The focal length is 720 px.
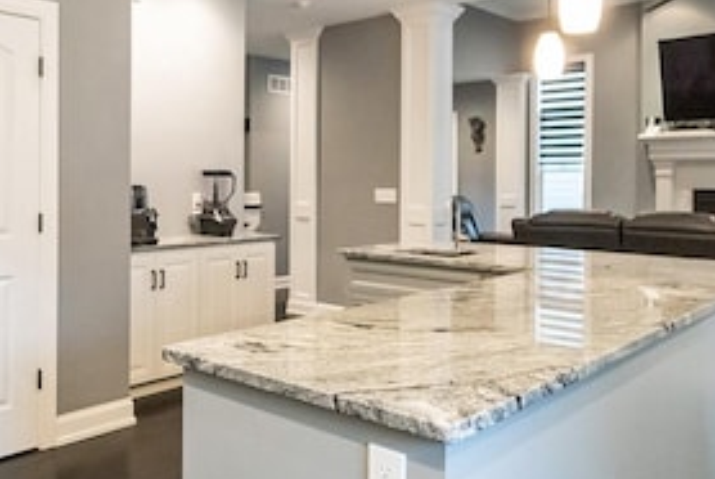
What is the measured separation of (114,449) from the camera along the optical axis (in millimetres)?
3426

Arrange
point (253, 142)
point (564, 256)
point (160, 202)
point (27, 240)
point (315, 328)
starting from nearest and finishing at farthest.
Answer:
point (315, 328) → point (27, 240) → point (564, 256) → point (160, 202) → point (253, 142)

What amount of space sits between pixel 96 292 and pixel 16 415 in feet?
2.32

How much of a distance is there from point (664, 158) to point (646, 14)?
1557 millimetres

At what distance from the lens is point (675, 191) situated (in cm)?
834

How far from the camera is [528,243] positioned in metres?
5.63

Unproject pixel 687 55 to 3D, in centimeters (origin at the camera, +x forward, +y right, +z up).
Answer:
(798, 321, 190)

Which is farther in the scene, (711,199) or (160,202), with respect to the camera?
(711,199)

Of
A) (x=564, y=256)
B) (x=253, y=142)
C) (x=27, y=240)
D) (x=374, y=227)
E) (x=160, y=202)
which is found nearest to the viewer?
(x=27, y=240)

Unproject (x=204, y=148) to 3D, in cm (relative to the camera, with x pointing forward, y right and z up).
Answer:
(496, -111, 66)

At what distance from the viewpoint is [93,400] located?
141 inches

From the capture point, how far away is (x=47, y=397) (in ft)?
10.9

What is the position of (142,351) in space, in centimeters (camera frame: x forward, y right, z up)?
(420, -131, -67)

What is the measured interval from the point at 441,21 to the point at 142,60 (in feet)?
9.25

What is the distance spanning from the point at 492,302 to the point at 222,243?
270cm

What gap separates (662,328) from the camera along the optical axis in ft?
6.61

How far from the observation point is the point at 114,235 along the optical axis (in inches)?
143

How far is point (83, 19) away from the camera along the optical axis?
3.35 metres

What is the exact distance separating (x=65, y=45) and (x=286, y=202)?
5411mm

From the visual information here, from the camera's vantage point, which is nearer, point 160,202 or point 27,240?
point 27,240

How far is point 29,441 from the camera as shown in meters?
3.26

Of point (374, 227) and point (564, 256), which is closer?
point (564, 256)

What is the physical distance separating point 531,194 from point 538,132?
0.77 meters
